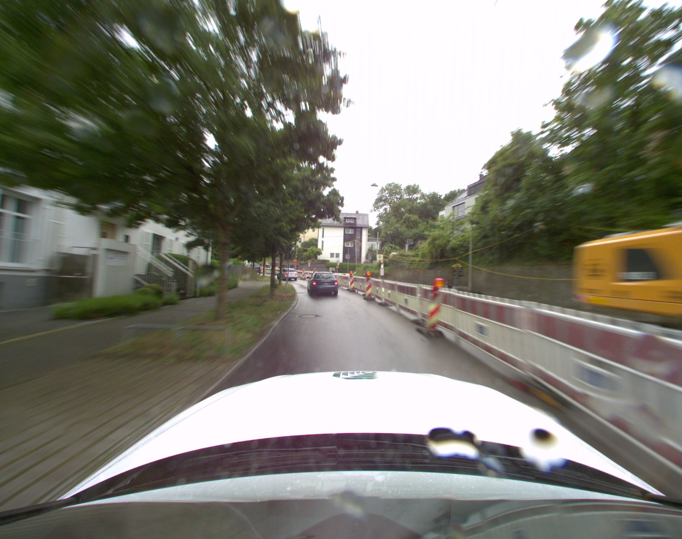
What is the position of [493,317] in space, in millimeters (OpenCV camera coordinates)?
(2385, 736, 4082)

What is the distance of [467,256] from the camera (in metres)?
19.9

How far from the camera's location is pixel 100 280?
9476 millimetres

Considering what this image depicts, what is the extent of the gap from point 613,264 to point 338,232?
177 ft

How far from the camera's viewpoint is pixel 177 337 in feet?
16.1

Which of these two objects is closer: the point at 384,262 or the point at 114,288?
the point at 114,288

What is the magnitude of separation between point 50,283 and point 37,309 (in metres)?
1.26

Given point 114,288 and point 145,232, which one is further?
point 145,232

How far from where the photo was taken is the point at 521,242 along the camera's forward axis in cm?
1495

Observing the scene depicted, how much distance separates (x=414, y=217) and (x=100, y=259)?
191 feet

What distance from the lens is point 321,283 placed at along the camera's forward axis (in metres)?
15.5

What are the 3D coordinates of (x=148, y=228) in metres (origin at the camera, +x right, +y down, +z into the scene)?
(-9.79, -2.06, 14.20)

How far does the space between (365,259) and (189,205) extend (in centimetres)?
4982

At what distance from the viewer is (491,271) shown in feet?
54.7

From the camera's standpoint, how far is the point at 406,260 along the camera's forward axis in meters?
29.1

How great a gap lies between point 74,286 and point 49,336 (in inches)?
231

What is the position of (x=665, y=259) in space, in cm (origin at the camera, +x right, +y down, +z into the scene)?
(414, -13, 326)

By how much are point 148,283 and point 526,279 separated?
17.6 metres

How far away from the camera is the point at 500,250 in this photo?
16.0 m

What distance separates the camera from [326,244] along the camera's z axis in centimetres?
5708

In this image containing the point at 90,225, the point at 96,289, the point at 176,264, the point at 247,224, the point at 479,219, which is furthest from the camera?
the point at 479,219

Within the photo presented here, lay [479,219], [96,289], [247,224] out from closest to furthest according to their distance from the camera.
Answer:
1. [247,224]
2. [96,289]
3. [479,219]

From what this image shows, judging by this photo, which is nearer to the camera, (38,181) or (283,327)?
(38,181)
